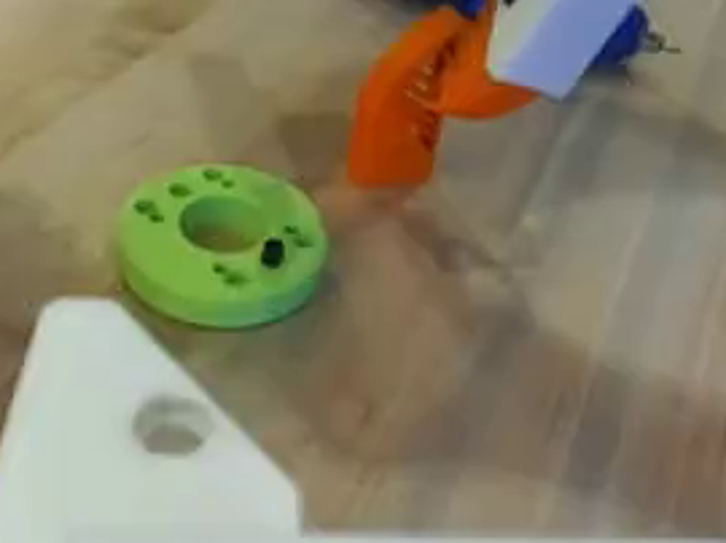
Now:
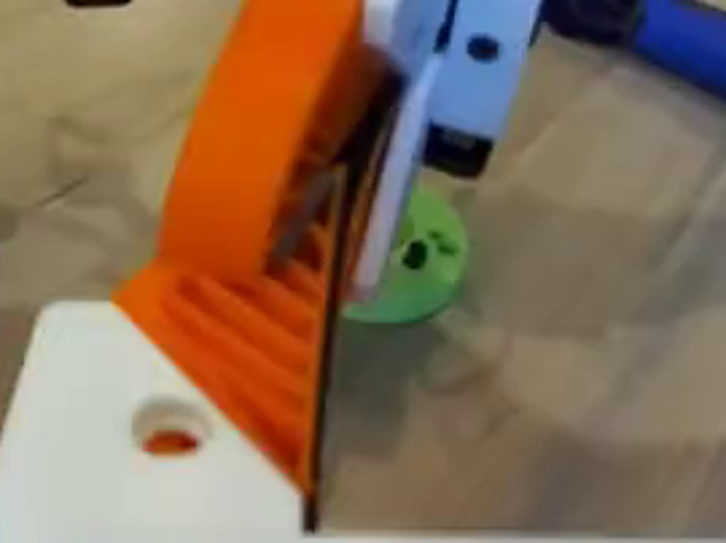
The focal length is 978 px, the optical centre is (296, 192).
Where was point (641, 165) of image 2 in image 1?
[488, 130]
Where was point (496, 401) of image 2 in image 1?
[370, 388]
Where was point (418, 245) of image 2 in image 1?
[274, 243]
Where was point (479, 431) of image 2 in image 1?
[356, 421]
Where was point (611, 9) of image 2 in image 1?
out of view
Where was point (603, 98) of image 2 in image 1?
hidden
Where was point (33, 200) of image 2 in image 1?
out of view
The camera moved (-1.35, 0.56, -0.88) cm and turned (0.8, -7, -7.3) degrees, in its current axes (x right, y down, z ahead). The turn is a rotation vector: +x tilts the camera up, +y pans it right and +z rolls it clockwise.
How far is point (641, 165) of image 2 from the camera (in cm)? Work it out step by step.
In image 1: (488, 130)
Lens distortion: small
With the camera's turn undone = (488, 130) rotated by (-0.8, 7, 7.3) degrees = (621, 175)
Shift in x = 621 - 641 = -20 px
Pixels from centre = 621 - 296 = 325 px
Depth = (focal length * move right - pixels from centre * move ahead) / shift = (978 * (-1.35) - 325 * (-0.88)) / (-20) = (-1320.3 - (-286)) / (-20) = -1034.3 / (-20) = 51.7 cm
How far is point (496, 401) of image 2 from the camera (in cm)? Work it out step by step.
In image 1: (370, 388)
Lens distortion: small
With the camera's turn undone = (370, 388) rotated by (-0.8, 7, 7.3) degrees = (465, 421)
Shift in x = 465 - 496 = -31 px
Pixels from centre = 465 - 296 = 169 px
Depth = (focal length * move right - pixels from centre * move ahead) / shift = (978 * (-1.35) - 169 * (-0.88)) / (-31) = (-1320.3 - (-148.72)) / (-31) = -1171.58 / (-31) = 37.8 cm
